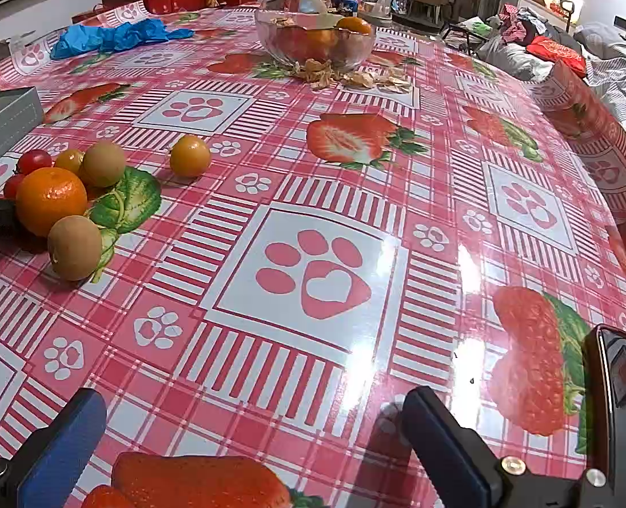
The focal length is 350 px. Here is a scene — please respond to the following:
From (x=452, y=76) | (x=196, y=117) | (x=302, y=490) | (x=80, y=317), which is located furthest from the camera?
(x=452, y=76)

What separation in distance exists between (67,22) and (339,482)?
2.604 meters

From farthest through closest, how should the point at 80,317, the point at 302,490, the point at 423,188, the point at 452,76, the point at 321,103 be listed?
1. the point at 452,76
2. the point at 321,103
3. the point at 423,188
4. the point at 80,317
5. the point at 302,490

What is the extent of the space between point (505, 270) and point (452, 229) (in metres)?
0.037

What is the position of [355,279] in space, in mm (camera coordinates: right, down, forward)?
(18, 11, 149)

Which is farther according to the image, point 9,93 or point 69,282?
point 9,93

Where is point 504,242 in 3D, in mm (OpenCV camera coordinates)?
(112, -9, 183)

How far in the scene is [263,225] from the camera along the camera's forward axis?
0.164 metres

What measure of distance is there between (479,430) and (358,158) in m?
0.163

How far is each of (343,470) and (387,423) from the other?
0.075 ft

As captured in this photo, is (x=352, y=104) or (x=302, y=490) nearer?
(x=302, y=490)

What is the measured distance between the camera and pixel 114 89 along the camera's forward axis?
0.273 metres

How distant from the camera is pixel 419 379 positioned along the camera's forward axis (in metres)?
0.122

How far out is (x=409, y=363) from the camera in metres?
0.126

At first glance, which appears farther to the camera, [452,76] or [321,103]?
[452,76]

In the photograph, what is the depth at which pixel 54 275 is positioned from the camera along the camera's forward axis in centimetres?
13.0

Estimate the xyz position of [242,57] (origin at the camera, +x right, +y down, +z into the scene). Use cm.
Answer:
(-6.8, -22.0, 34.0)

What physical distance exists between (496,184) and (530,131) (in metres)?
0.173

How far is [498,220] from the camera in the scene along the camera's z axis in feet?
0.642

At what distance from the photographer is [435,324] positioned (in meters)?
0.139

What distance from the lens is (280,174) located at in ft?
0.633

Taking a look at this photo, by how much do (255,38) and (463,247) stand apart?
40.1cm

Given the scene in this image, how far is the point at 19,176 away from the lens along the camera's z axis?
0.492 feet
